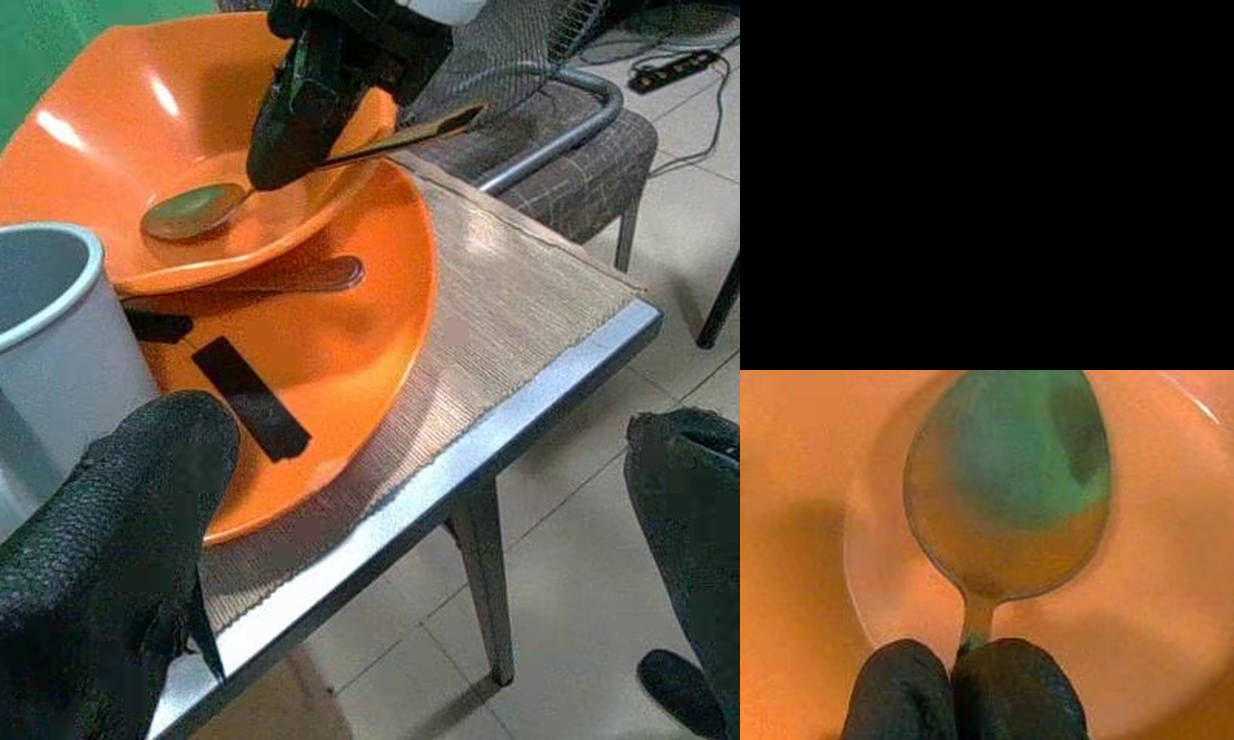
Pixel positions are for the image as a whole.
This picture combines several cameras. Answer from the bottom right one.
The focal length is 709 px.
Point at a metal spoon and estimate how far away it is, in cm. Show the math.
Position in the image: (1014, 472)
Edge pixels: (910, 530), (1108, 440)
Apparent size = √((1108 - 910)² + (530 - 440)²) = 217 px
Actual size ≈ 4.3 cm
Distance from the camera = focal length × actual size / apparent size = 709 × 4.3 / 217 = 14.0 cm
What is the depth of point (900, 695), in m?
0.076
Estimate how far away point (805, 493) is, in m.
0.135
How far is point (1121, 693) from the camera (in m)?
0.142
